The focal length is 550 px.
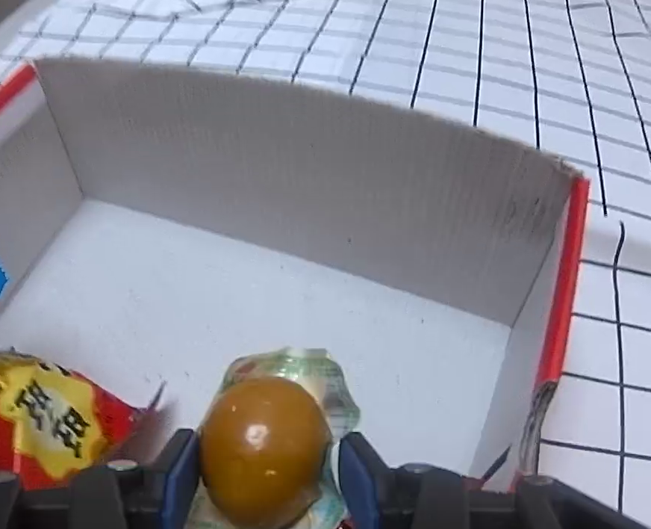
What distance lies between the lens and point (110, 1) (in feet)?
1.681

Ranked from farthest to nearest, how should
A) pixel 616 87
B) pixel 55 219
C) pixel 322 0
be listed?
1. pixel 322 0
2. pixel 616 87
3. pixel 55 219

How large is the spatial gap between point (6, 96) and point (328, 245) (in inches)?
7.52

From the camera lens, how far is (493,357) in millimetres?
271

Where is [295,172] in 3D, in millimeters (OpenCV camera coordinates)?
(-14, -44, 263)

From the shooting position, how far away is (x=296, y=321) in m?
0.285

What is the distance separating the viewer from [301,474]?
4.88 inches

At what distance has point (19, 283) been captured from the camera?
29.8 centimetres

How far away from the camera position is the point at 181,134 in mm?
271

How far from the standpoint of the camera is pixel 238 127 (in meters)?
0.255

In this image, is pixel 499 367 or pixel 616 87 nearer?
pixel 499 367

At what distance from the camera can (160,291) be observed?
0.297 metres

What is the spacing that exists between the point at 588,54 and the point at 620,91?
2.38 inches

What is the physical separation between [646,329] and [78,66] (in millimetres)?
342

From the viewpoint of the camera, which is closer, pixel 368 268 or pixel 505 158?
pixel 505 158

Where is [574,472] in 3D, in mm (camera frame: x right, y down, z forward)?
(121, 96, 234)

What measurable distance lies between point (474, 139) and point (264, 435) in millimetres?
145

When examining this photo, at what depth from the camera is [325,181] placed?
26.0 cm

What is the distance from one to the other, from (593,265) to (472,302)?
0.302ft

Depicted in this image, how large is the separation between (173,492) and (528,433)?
10.0 cm

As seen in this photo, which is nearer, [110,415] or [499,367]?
[110,415]

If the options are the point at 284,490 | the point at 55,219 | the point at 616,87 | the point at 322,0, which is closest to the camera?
the point at 284,490

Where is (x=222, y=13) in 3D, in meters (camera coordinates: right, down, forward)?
(-0.095, -0.247, 0.498)
